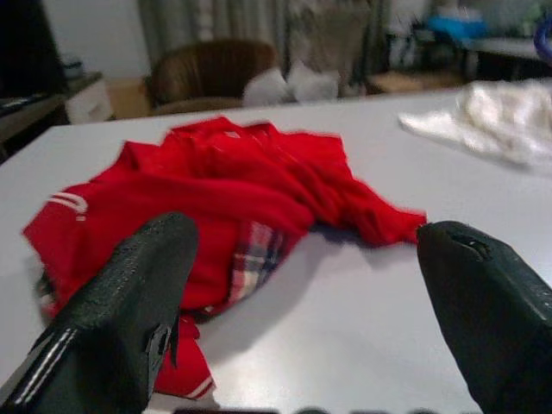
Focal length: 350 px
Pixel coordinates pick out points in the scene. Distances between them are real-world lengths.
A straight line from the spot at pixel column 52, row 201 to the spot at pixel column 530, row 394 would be 28.7 centimetres long.
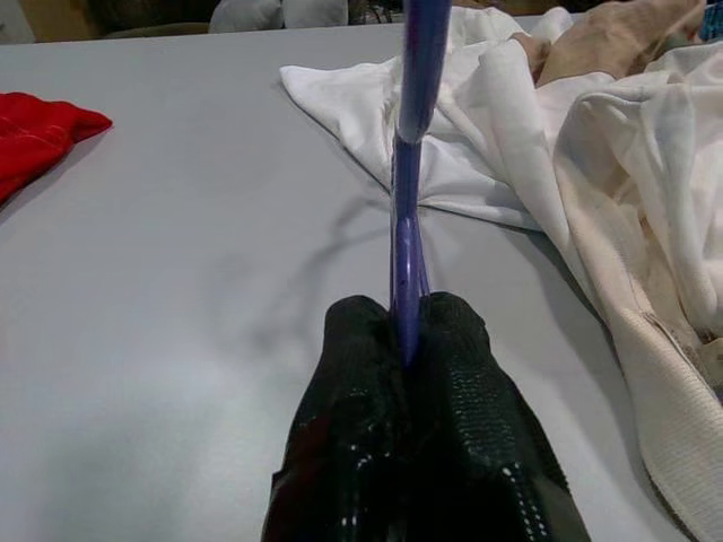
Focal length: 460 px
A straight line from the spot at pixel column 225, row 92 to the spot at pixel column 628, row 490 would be 41.6 centimetres long.
